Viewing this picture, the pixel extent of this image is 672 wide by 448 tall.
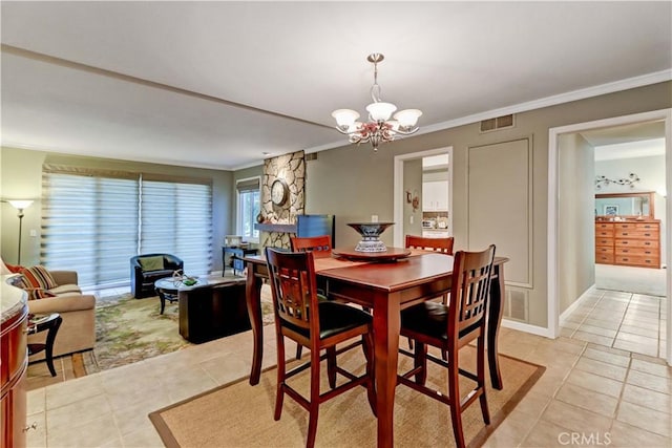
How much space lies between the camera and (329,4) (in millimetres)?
1753

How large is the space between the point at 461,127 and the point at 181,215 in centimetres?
573

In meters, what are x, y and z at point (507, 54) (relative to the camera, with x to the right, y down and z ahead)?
(1.25, -1.24, 2.29)

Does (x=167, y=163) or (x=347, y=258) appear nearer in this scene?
(x=347, y=258)

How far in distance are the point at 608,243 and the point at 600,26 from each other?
294 inches

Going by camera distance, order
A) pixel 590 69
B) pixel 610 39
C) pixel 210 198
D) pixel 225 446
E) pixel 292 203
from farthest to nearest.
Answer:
pixel 210 198, pixel 292 203, pixel 590 69, pixel 610 39, pixel 225 446

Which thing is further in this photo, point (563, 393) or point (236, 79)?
point (236, 79)

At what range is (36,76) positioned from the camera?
2625 mm

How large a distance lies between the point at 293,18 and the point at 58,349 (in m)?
3.40

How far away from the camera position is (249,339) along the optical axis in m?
3.19

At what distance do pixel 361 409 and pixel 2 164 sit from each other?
6410 millimetres

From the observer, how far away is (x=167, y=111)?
3543mm

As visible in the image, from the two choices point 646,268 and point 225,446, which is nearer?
point 225,446

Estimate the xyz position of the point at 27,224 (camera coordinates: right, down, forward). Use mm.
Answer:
(-4950, 0, 5035)

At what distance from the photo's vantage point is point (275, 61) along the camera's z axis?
2400 millimetres

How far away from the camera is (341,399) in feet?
6.89

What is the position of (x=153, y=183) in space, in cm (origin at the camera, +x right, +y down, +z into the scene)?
(-367, -82, 631)

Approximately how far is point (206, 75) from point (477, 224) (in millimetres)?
3206

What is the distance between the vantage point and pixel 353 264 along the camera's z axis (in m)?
2.04

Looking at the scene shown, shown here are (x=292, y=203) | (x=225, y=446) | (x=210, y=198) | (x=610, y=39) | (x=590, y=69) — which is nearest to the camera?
(x=225, y=446)

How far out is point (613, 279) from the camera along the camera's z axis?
591 centimetres

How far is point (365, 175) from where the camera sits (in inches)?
187

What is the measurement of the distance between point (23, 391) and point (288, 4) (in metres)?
2.23
